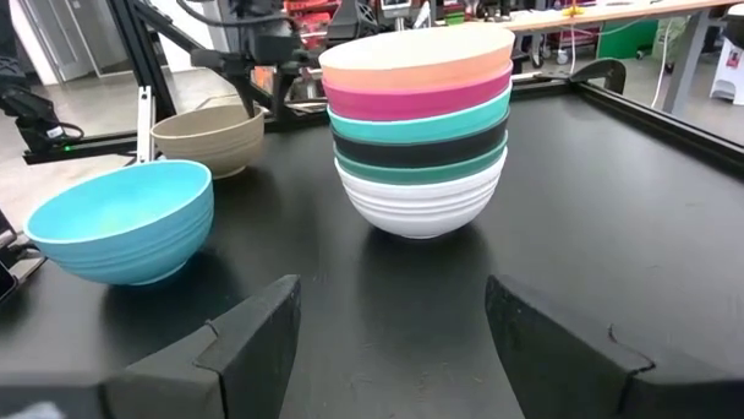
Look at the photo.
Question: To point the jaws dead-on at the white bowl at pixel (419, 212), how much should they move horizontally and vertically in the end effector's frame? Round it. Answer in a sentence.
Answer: To line the gripper up with the white bowl at pixel (419, 212) in its own frame, it should move 4 centimetres right and 4 centimetres down.

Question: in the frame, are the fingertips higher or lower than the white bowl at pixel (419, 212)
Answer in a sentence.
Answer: In the frame, the fingertips appear lower than the white bowl at pixel (419, 212).

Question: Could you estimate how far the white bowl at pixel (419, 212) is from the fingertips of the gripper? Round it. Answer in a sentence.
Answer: Measured at the fingertips, my distance to the white bowl at pixel (419, 212) is 20 centimetres.

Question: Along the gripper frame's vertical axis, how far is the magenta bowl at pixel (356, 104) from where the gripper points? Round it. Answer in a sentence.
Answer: The up/down move of the end effector in its own frame that lines it up with the magenta bowl at pixel (356, 104) is 4 centimetres up.

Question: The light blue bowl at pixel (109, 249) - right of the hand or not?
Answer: No.

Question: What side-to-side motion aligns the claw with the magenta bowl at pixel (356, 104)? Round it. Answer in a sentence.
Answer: Measured left/right from the fingertips, the magenta bowl at pixel (356, 104) sits 1 centimetre left.

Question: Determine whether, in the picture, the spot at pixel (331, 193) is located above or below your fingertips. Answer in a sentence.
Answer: In the picture, the spot at pixel (331, 193) is above the fingertips.

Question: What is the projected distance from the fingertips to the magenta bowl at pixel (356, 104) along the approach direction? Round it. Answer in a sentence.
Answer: The approach depth from the fingertips to the magenta bowl at pixel (356, 104) is about 19 centimetres.

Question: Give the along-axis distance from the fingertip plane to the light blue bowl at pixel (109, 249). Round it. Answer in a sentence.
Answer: Looking down the gripper's axis, the fingertips are behind the light blue bowl at pixel (109, 249) by 17 centimetres.

